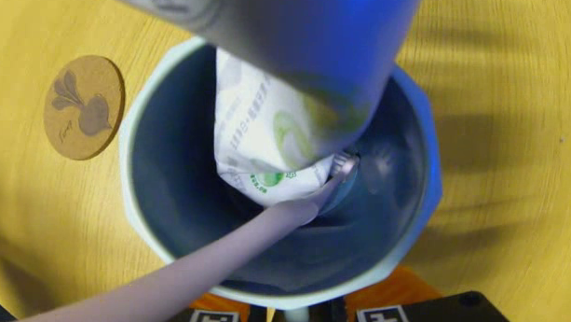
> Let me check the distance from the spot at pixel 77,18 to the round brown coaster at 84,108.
0.102 metres
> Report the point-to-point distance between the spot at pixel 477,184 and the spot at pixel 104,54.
0.277 metres
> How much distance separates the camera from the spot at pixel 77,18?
0.186 metres
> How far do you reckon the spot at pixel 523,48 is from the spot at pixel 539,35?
0.030 metres
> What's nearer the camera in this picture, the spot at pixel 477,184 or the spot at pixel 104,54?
The spot at pixel 477,184
